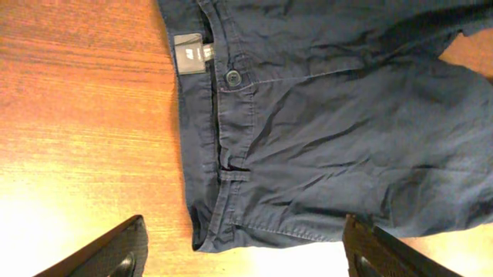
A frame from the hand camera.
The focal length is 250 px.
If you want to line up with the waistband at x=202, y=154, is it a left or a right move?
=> left
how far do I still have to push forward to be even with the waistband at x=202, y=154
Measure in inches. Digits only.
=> 6.9
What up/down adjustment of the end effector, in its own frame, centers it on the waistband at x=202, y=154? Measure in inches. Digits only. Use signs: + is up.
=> -2.7
